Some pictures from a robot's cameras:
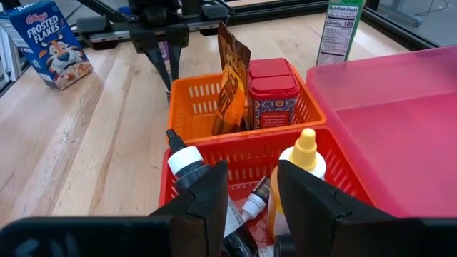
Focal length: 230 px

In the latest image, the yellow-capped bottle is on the right.
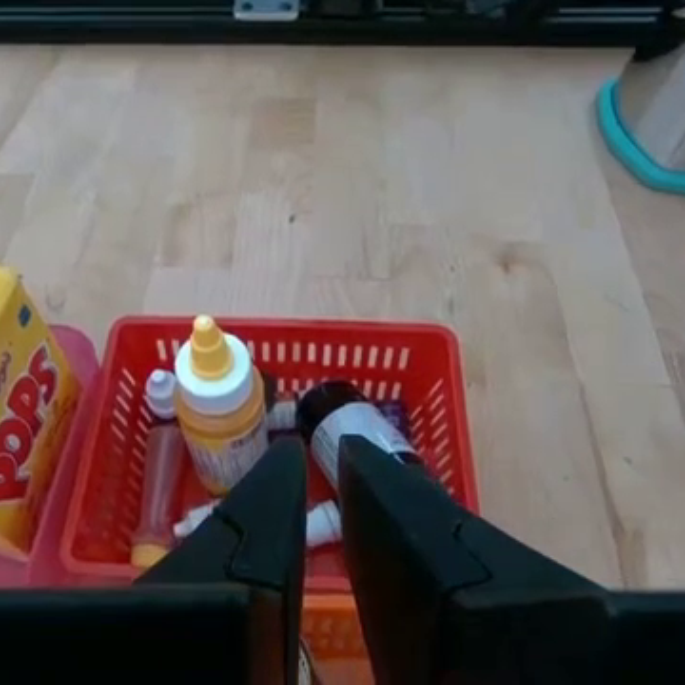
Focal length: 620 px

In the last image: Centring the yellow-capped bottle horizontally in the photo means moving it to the right.
